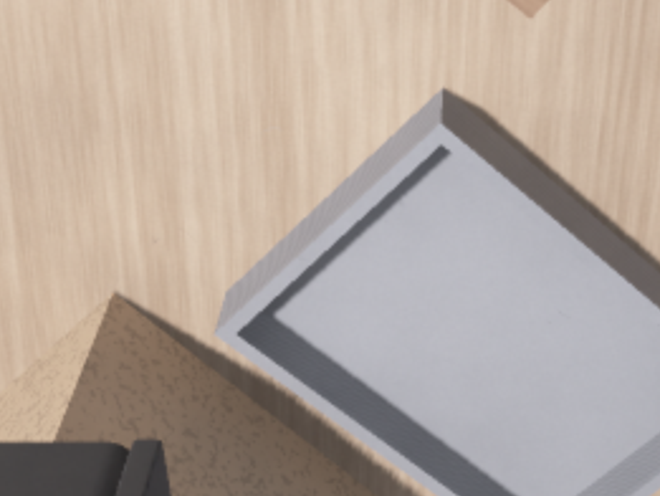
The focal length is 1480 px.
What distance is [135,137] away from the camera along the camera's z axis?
0.333 m

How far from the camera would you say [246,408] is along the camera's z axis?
0.365 metres

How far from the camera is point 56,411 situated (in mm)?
324

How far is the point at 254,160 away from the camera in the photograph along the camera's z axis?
0.333 metres

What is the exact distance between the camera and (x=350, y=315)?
1.148 ft

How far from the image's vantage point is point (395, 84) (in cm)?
32.0

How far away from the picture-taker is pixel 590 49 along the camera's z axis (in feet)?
1.018

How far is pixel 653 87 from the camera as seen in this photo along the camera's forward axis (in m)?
0.314
